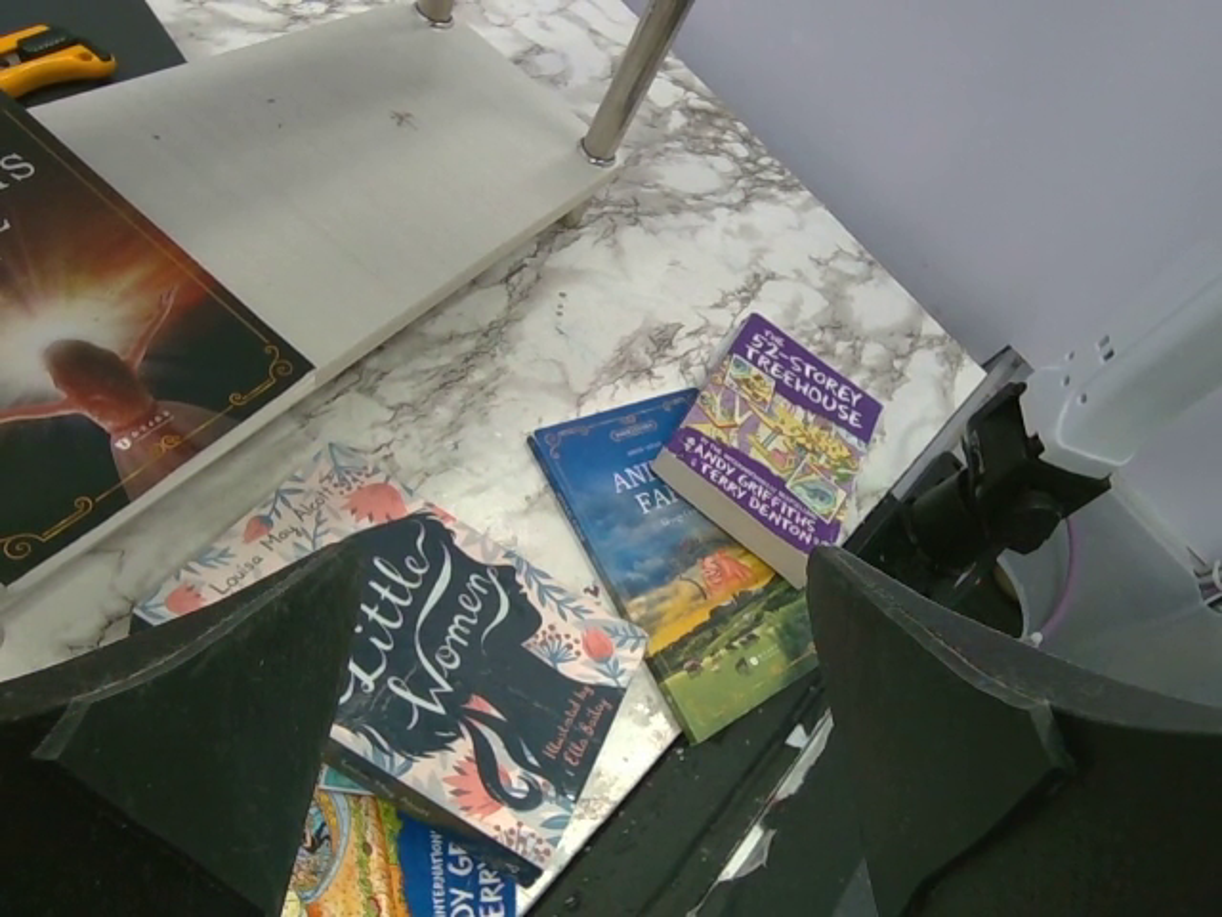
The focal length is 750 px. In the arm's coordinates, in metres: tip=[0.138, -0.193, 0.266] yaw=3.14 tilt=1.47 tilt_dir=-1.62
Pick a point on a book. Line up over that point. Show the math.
Book: pixel (728, 625)
Spot straight below the gripper: (404, 764)
Gap right in the image ≈ 0.190 m
Gap up in the image ≈ 0.107 m
Image right, in the arm's axes = (cos(yaw), sin(yaw)) = (cos(3.14), sin(3.14)) = (-1.000, 0.002)
Image up, in the arm's axes = (-sin(yaw), cos(yaw)) = (-0.002, -1.000)
Move = gap right × image right + gap up × image up = 0.190 × (-1.000, 0.002) + 0.107 × (-0.002, -1.000) = (-0.190, -0.107) m
Target = tip + move = (0.138, -0.193) + (-0.190, -0.107) = (-0.052, -0.300) m
Distance to move = √((-0.190)² + (-0.107)²) = 0.218 m
Already lined up (within 0.02 m)? 0.218 ≥ 0.02, so no
